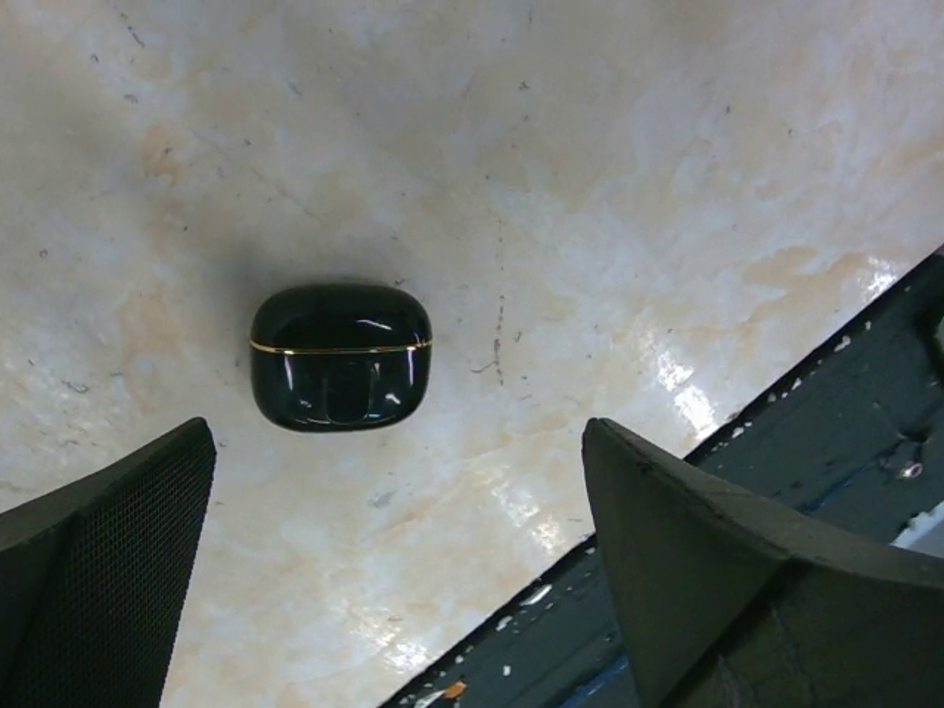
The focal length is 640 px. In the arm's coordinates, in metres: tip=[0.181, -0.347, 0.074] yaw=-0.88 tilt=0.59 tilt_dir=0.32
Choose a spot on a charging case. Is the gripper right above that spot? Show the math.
Charging case: at (339, 357)
Going straight down, the gripper lands at: (367, 381)
Error right in the picture ≈ -0.008 m
Error up in the picture ≈ 0.008 m
Picture right, in the arm's axes = (cos(yaw), sin(yaw)) = (cos(-0.88), sin(-0.88)) = (0.637, -0.771)
Picture up, in the arm's axes = (-sin(yaw), cos(yaw)) = (0.771, 0.637)
Move = error right * picture right + error up * picture up = -0.008 * (0.637, -0.771) + 0.008 * (0.771, 0.637) = (0.001, 0.011) m
Target = tip + move = (0.181, -0.347) + (0.001, 0.011) = (0.182, -0.336) m
Length of the move = sqrt(0.001^2 + 0.011^2) = 0.011 m
Lined up (within 0.02 m)? 0.011 < 0.02, so yes
